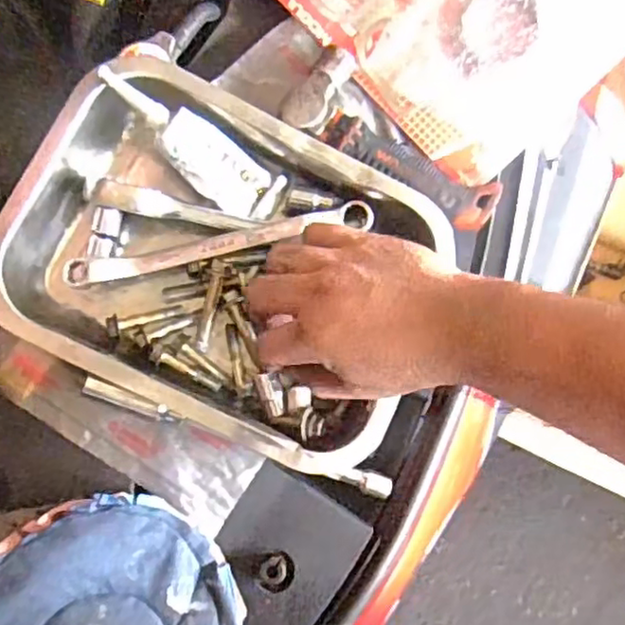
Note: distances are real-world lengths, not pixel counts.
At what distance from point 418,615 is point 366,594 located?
87.9 cm

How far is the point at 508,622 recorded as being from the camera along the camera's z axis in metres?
1.209

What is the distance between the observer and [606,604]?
1215 millimetres

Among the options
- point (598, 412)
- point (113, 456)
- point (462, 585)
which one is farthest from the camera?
point (462, 585)

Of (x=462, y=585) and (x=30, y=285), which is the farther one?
(x=462, y=585)

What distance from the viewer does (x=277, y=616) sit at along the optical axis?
16.18 inches

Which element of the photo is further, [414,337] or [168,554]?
[168,554]

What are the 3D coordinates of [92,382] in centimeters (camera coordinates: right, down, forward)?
(-13.1, 4.1, 39.2)

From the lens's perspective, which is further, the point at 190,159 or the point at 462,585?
the point at 462,585

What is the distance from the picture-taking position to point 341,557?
419 mm

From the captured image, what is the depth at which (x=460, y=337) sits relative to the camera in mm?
325

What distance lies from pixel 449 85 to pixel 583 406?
0.246 m

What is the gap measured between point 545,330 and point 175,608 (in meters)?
0.267

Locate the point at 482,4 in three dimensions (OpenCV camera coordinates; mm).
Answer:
(112, -203, 435)

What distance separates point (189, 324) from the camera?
16.66 inches

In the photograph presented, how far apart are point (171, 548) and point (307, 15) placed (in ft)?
1.196

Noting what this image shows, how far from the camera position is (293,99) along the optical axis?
1.421 ft

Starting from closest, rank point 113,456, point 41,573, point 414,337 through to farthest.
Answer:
1. point 414,337
2. point 41,573
3. point 113,456

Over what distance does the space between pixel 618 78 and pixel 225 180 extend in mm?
393

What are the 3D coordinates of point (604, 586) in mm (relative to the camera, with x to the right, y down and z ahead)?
(542, 509, 1223)

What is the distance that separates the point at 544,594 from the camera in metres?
1.220

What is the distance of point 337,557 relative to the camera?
0.419m

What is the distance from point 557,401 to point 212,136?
0.257 meters
